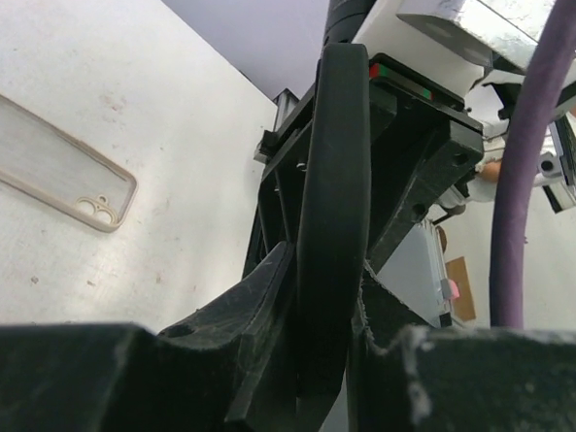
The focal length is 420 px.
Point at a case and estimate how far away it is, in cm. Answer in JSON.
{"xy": [33, 158], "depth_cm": 37.5}
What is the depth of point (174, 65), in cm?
59.4
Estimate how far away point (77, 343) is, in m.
0.034
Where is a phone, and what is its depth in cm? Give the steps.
Pixel: (334, 160)
Edges: (297, 233), (366, 242)
Apparent size = sqrt((366 - 297)^2 + (242 - 233)^2) = 70 px
True size: about 1.3 cm
Depth = focal length * true size / apparent size = 420 * 1.3 / 70 = 7.8 cm
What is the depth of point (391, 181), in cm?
20.1
